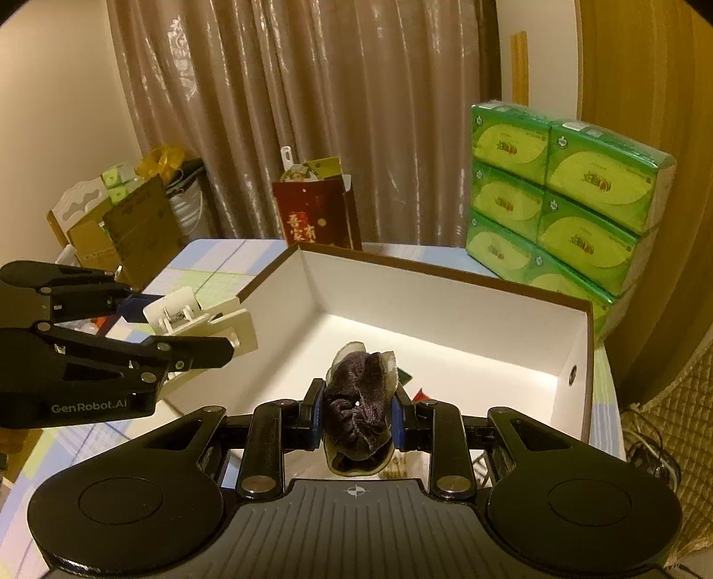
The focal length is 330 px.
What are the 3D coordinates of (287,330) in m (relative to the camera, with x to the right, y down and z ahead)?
(-0.087, 0.029, 0.425)

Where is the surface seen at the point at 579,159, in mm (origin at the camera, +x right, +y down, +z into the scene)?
(237, -157, 267)

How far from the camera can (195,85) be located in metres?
1.162

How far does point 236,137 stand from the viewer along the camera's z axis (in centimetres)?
128.8

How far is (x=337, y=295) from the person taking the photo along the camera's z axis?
430 millimetres

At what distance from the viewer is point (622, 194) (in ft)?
0.779

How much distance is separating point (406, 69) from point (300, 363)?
114.8 centimetres

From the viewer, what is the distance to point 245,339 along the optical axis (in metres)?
0.195

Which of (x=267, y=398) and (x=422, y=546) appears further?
(x=267, y=398)

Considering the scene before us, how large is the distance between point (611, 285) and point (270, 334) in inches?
16.00

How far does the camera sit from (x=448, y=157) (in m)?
1.206

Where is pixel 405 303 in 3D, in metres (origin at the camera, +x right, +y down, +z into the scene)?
(0.057, -0.005, 0.378)

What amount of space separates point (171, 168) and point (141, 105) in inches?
22.36

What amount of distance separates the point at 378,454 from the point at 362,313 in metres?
0.311

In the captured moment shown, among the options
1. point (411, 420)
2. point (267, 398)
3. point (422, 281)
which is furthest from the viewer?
point (267, 398)

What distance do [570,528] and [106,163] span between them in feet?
6.666

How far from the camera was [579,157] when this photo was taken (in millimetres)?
266

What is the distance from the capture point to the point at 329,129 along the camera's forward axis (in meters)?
1.230

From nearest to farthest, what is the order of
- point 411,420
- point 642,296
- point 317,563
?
point 317,563 < point 411,420 < point 642,296

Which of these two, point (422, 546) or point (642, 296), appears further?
point (642, 296)

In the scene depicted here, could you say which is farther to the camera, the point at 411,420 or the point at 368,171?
the point at 368,171

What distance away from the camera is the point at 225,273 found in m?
0.582

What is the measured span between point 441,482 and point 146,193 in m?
1.411
